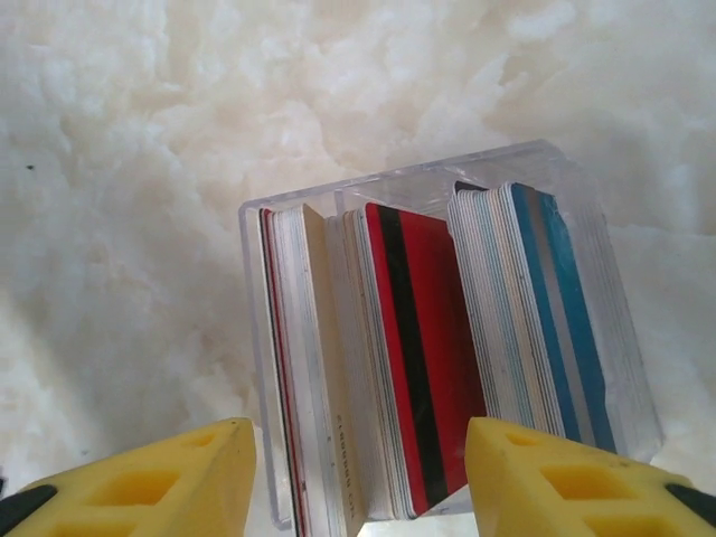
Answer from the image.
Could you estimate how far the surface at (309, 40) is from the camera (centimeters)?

I'd estimate 22.4cm.

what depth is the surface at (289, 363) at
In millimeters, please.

The surface at (289, 363) sits about 113mm away.

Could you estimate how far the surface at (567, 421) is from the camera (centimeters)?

It's roughly 11.2cm from the lens.

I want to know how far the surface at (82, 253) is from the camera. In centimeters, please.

The surface at (82, 253) sits about 26.3cm away.

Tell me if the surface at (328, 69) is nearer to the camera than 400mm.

yes

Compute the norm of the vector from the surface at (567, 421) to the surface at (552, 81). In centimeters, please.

My estimate is 13.7cm.

